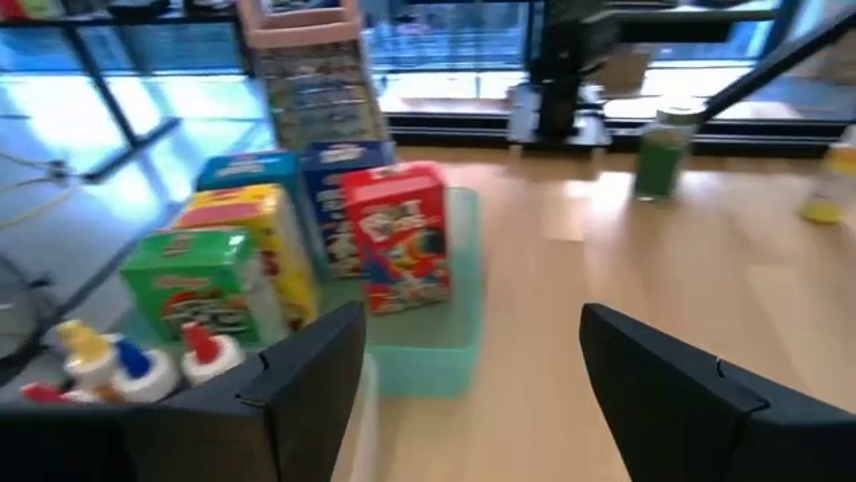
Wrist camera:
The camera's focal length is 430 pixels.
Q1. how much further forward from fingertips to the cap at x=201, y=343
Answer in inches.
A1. 4.0 inches along the approach axis.

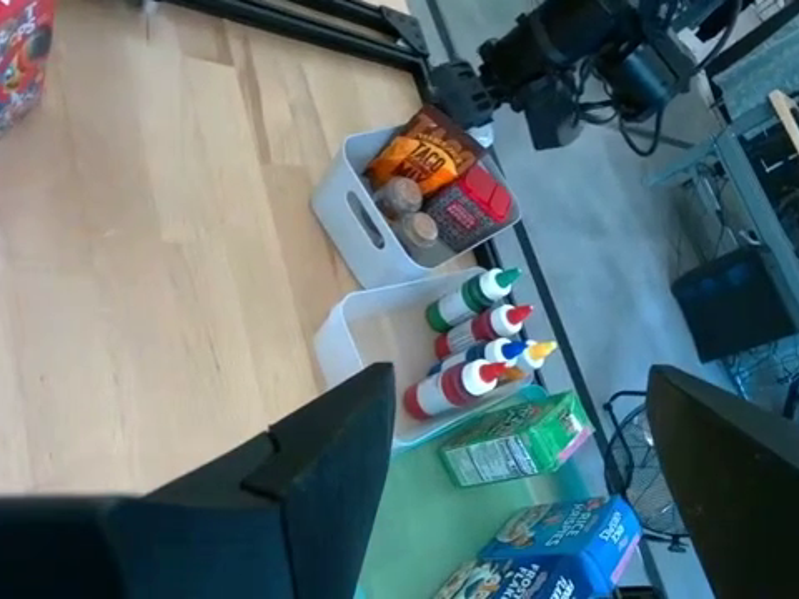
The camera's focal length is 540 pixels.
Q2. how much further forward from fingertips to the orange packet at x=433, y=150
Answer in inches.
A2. 17.6 inches along the approach axis.

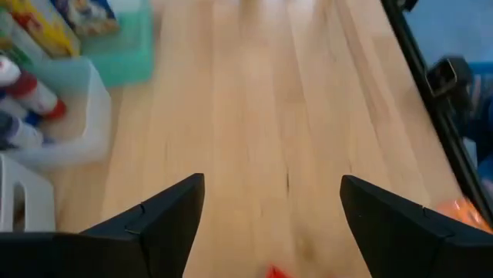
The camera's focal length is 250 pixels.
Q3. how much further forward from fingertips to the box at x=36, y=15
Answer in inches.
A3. 10.7 inches along the approach axis.

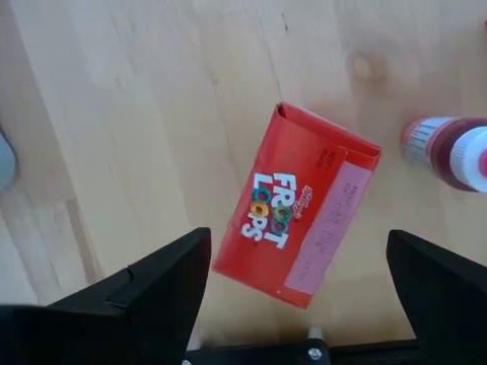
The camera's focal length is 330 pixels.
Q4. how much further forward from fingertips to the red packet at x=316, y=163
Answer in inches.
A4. 0.7 inches along the approach axis.

